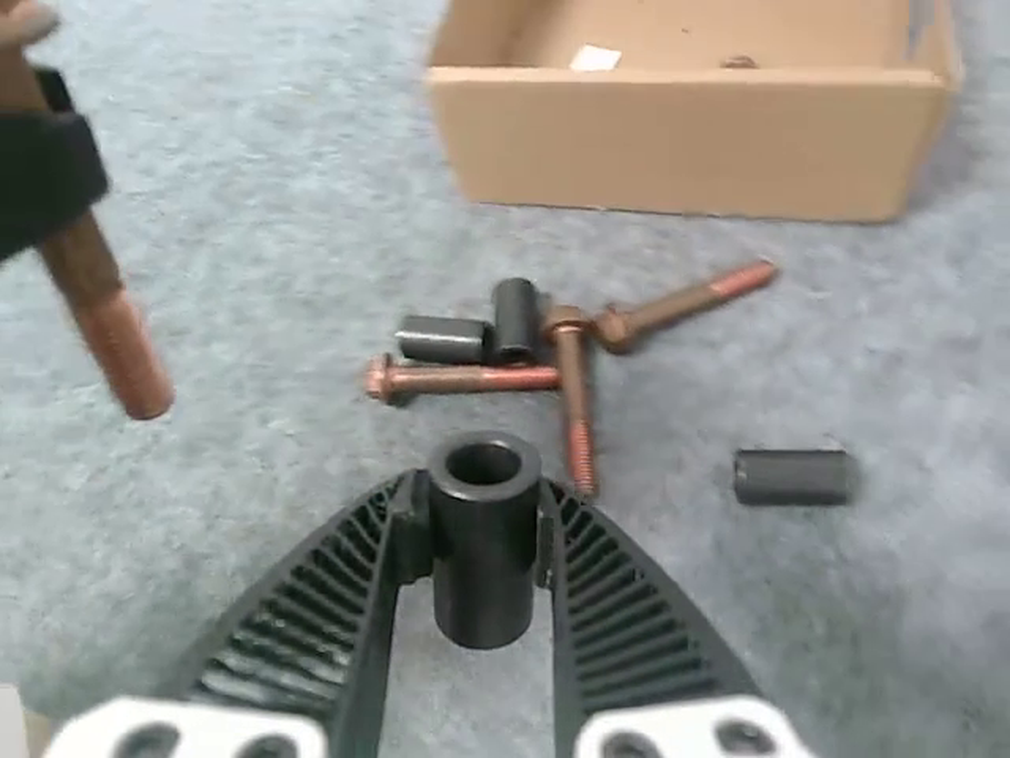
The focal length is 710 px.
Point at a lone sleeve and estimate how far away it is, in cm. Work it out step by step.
Pixel: (789, 476)
Endpoints: (795, 450), (795, 504)
Apparent span = 504 - 450 = 54 px
Real span ≈ 1.7 cm
Depth = focal length · real span / apparent span = 710 · 1.7 / 54 = 22.4 cm
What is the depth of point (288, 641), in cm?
8.5
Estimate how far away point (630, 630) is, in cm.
9.1
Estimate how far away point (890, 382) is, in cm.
25.5
